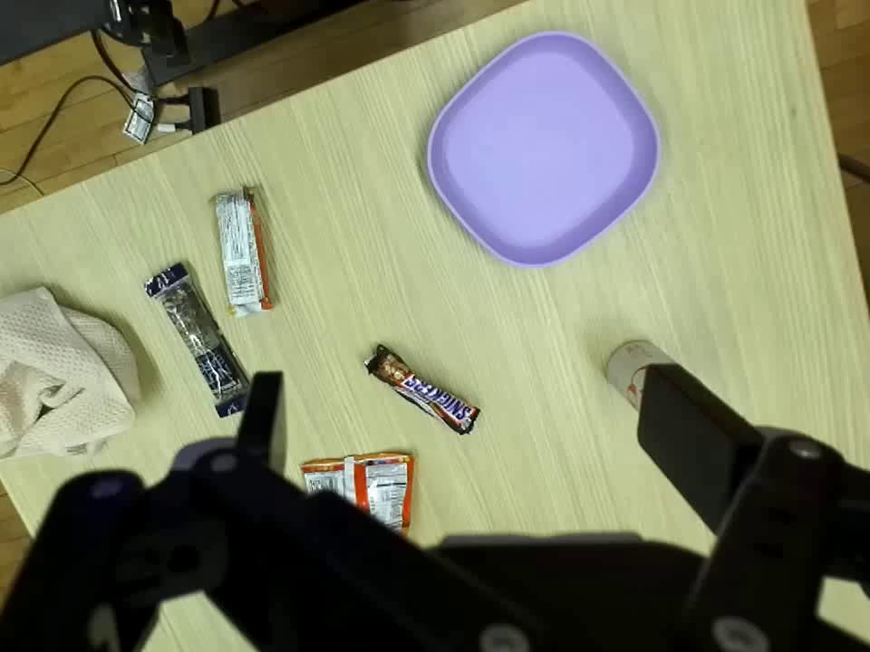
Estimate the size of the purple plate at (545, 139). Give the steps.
True span: about 18.5 cm
Opposite edges: (477, 73), (608, 226)
Apparent span = sqrt((608 - 477)^2 + (226 - 73)^2) = 201 px
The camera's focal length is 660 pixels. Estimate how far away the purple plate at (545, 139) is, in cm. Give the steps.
Distance = focal length * true span / apparent span = 660 * 18.5 / 201 = 60.7 cm
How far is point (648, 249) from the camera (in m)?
0.636
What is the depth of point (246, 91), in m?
1.310
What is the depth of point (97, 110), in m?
1.341
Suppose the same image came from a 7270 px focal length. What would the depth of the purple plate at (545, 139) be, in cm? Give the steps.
Distance = focal length * true span / apparent span = 7270 * 18.5 / 201 = 669.1 cm
